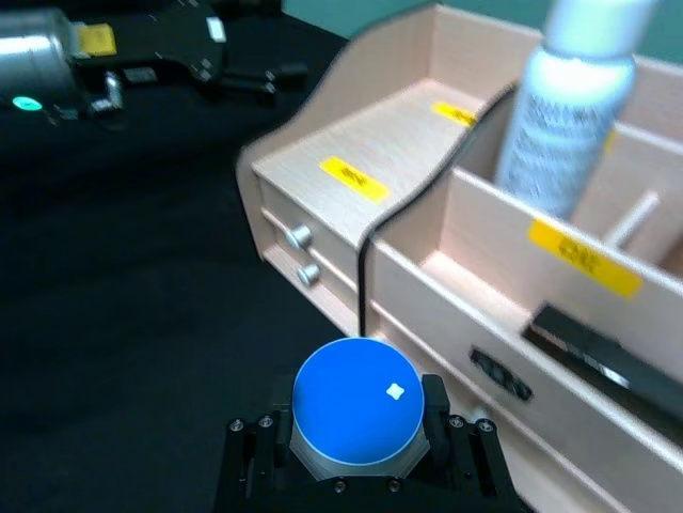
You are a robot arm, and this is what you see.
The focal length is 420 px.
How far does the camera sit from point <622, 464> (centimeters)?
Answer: 15.1 centimeters
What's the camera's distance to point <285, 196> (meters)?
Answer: 0.258 meters
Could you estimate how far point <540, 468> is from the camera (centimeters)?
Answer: 20.5 centimeters
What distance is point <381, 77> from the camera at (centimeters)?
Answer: 30.4 centimeters
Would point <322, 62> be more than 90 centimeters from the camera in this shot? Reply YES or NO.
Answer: NO
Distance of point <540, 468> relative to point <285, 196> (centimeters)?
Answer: 20.0 centimeters
